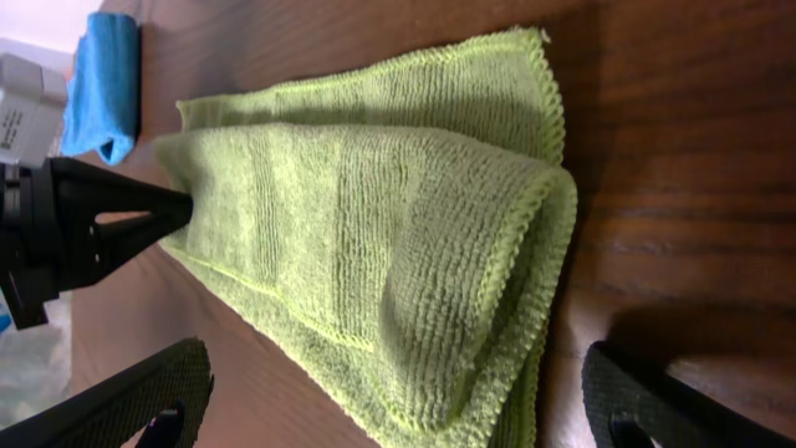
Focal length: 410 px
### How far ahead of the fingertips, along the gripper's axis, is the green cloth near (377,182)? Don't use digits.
four centimetres

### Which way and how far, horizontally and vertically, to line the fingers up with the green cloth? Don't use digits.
left one centimetre, then up three centimetres

